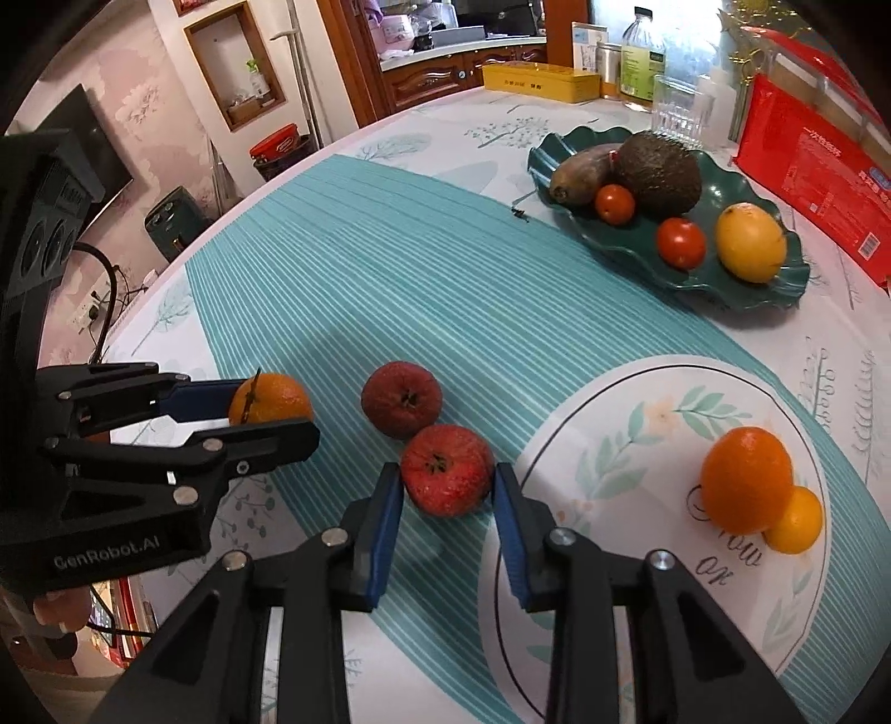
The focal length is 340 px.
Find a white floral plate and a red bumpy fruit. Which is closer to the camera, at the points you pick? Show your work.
White floral plate: pixel (641, 401), depth: about 14.2 cm
Red bumpy fruit: pixel (447, 471), depth: about 10.9 cm
Depths: 10.9 < 14.2
Answer: red bumpy fruit
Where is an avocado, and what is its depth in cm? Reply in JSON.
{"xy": [660, 173], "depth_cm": 15.0}
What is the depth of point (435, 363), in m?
0.169
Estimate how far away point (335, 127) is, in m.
1.109
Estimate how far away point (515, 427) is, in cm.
14.7
